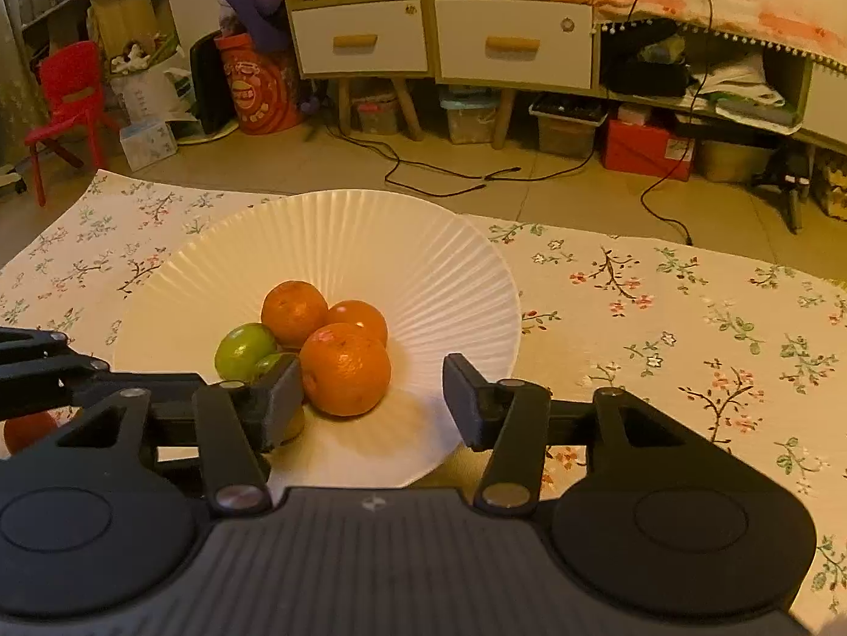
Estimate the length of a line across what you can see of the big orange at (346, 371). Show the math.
Actual size ≈ 4.2 cm
Edges: (338, 323), (355, 417)
Size in the image = √((355 - 338)² + (417 - 323)²) = 96 px
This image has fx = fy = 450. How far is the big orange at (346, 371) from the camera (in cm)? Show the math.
Depth = focal length × actual size / size in the image = 450 × 4.2 / 96 = 19.7 cm
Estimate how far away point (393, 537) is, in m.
0.046
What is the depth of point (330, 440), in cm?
18.3
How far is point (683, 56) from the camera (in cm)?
71.3
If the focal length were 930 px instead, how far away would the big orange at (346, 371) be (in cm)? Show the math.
Depth = focal length × actual size / size in the image = 930 × 4.2 / 96 = 40.7 cm
